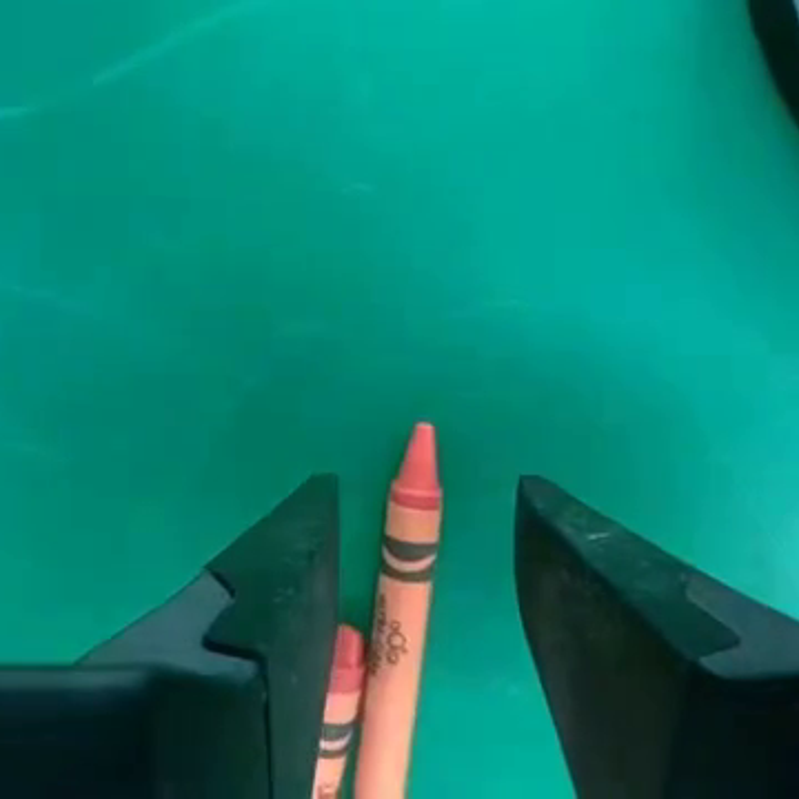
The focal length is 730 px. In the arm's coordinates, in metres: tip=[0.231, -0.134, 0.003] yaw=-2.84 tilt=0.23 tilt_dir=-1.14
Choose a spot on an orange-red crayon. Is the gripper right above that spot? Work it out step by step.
Orange-red crayon: at (413, 500)
Where the gripper would land: (441, 512)
Error right in the picture ≈ -0.004 m
Error up in the picture ≈ 0.002 m
Picture right, in the arm's axes = (cos(yaw), sin(yaw)) = (cos(-2.84), sin(-2.84)) = (-0.955, -0.297)
Picture up, in the arm's axes = (-sin(yaw), cos(yaw)) = (0.297, -0.955)
Move = error right × picture right + error up × picture up = -0.004 × (-0.955, -0.297) + 0.002 × (0.297, -0.955) = (0.004, -0.001) m
Goal = tip + move = (0.231, -0.134) + (0.004, -0.001) = (0.235, -0.135) m
Distance to move = √(0.004² + (-0.001)²) = 0.004 m
Lined up (within 0.02 m)? 0.004 < 0.02, so yes
